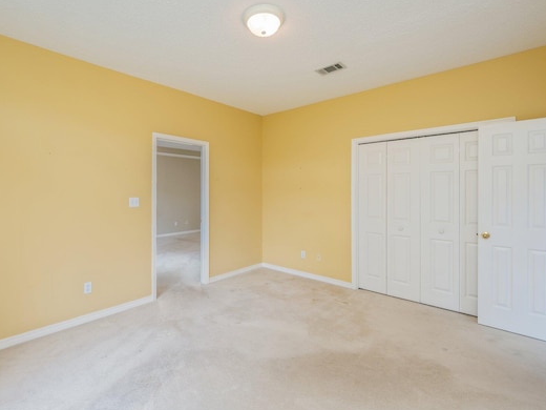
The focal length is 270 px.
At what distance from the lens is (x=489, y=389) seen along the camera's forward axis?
2126mm

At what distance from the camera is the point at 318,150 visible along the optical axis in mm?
4544

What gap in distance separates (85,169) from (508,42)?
14.8 ft

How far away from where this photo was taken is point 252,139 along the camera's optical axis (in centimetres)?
506

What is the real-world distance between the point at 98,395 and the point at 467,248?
3897 millimetres

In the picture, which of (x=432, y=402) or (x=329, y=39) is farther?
(x=329, y=39)

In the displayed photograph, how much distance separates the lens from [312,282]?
4.49 metres

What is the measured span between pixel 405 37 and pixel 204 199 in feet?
10.4

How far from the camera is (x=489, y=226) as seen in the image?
3.10 metres

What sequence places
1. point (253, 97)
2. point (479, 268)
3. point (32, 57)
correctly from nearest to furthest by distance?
point (32, 57)
point (479, 268)
point (253, 97)

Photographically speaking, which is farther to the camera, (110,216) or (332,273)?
(332,273)

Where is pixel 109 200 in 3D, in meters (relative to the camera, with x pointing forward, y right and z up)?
(3.10, -1.95, 0.06)

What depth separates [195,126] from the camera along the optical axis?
4.03 m

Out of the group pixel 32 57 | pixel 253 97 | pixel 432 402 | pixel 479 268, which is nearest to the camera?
pixel 432 402

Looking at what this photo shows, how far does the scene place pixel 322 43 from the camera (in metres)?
2.72

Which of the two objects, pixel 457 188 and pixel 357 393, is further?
pixel 457 188

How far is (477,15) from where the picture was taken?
2.40 metres

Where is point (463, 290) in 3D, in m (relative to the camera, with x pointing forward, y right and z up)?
(3.43, 2.21, -1.00)

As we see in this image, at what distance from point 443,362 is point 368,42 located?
116 inches

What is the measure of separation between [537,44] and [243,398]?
417 centimetres

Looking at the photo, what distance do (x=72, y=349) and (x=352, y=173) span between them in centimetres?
390

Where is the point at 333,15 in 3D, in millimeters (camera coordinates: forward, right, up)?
(2291, 481, 1555)

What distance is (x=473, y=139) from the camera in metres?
3.34
